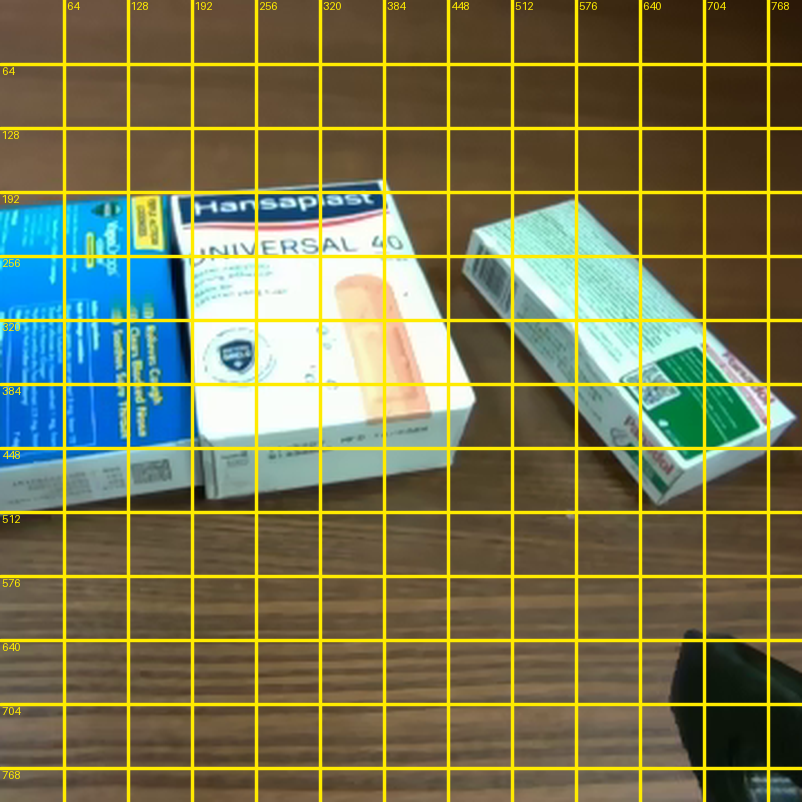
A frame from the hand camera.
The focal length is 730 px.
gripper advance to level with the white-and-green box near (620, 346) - 158 mm.
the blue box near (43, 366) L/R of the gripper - Left.
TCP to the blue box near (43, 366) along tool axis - 126 mm.
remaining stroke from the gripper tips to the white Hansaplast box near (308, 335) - 134 mm.
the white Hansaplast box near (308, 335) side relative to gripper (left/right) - Left.
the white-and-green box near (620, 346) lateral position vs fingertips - Right by 91 mm.
